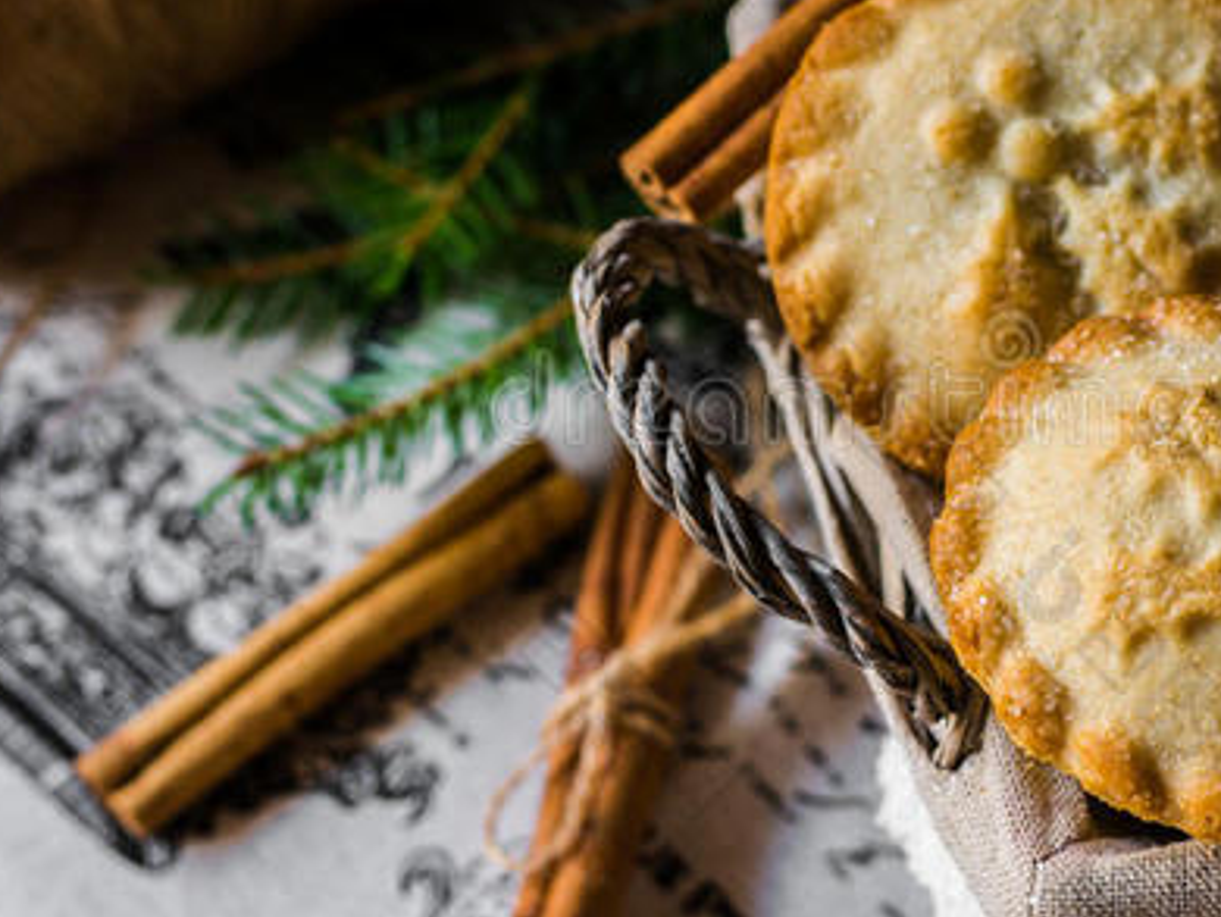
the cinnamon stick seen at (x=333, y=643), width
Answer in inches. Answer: 0.5in
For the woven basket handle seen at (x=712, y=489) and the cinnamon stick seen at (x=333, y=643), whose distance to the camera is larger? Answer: The cinnamon stick
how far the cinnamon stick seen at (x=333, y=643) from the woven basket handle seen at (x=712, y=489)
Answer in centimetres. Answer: 10.5cm
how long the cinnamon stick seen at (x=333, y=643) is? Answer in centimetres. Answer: 7.7cm
